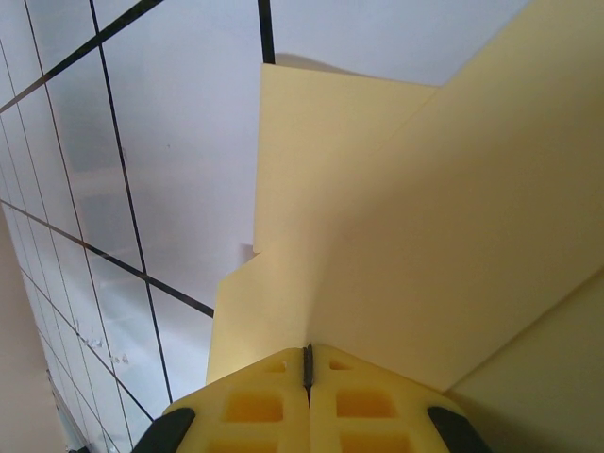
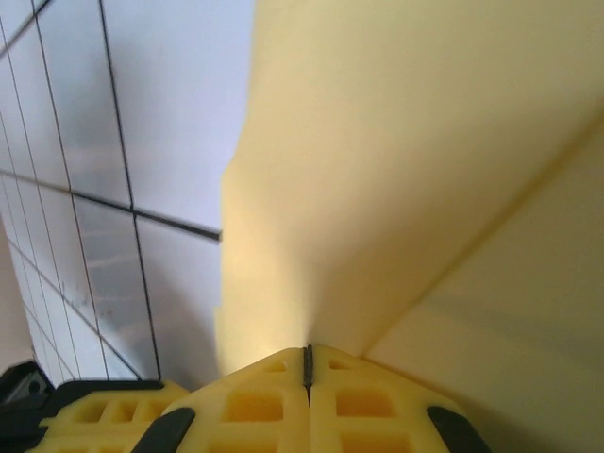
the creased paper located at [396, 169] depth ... 6.8 centimeters
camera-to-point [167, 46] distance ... 11.5 centimeters
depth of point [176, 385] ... 14.6 centimeters
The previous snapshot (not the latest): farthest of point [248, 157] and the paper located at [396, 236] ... point [248, 157]
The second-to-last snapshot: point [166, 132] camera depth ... 12.2 centimeters
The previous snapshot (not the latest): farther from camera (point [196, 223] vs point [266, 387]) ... point [196, 223]
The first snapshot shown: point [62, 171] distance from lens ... 23.6 centimeters
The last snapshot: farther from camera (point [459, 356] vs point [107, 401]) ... point [107, 401]
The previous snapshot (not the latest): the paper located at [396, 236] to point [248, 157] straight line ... 4.5 centimeters
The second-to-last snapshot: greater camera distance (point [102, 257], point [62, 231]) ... point [62, 231]
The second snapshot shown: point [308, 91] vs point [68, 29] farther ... point [68, 29]
